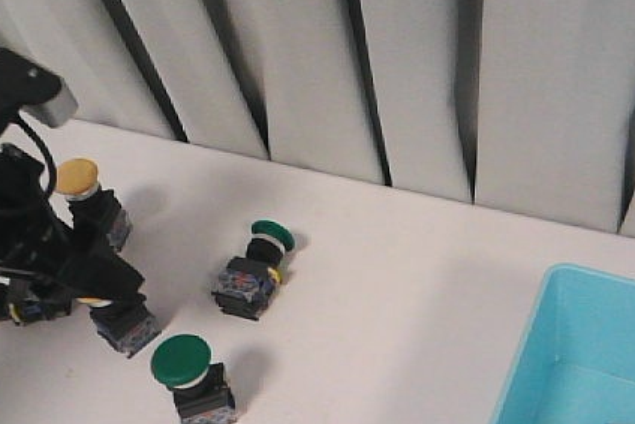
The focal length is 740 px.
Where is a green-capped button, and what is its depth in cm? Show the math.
Position in the image: (181, 358)
Opposite edges: (159, 381), (202, 339)
Span in pixels = sqrt((202 - 159)^2 + (381 - 339)^2) = 60 px
Physical span: about 3.8 cm
Depth = focal length * physical span / span in pixels = 740 * 3.8 / 60 = 46.9 cm
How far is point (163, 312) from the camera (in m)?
0.602
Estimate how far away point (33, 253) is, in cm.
44.8
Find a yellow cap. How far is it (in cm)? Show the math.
Position in the image: (78, 171)
Opposite edges: (57, 177), (96, 177)
Span in pixels = 96 - 57 = 39 px
Physical span: about 3.1 cm
Depth = focal length * physical span / span in pixels = 740 * 3.1 / 39 = 58.8 cm
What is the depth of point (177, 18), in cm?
57.6
